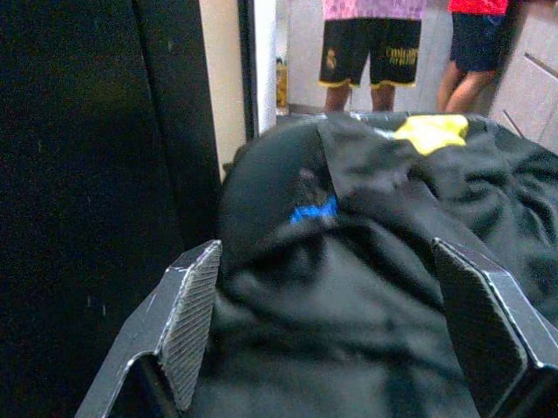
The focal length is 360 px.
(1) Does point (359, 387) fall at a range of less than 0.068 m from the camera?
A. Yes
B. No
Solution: B. No
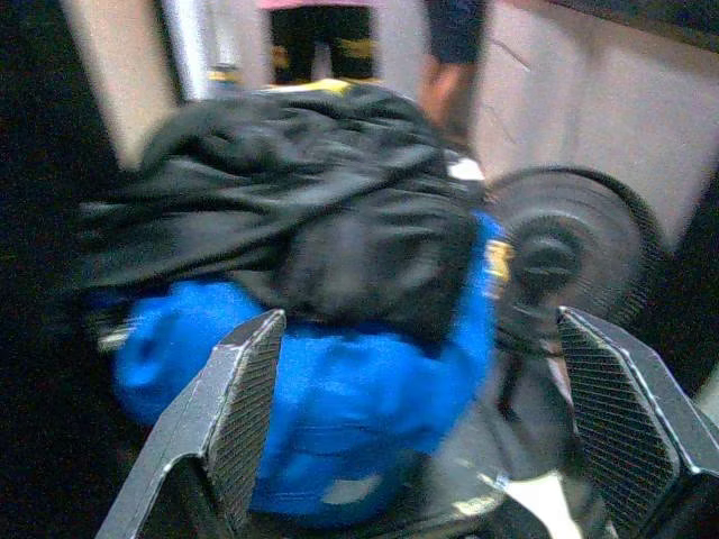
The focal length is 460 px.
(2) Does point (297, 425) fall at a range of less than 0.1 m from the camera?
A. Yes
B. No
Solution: B. No
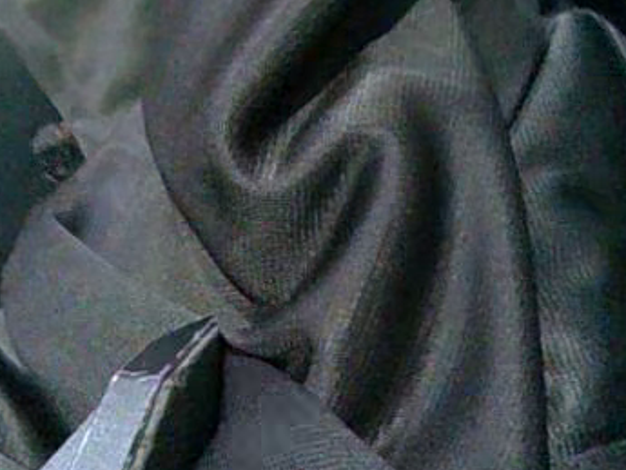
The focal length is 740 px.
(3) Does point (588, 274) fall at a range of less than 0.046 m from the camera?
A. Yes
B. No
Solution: B. No
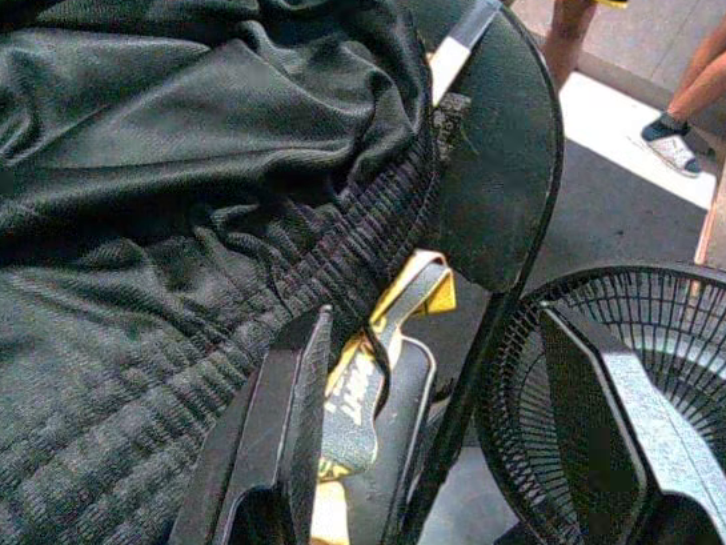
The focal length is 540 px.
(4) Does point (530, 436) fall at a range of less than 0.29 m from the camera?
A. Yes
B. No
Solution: B. No
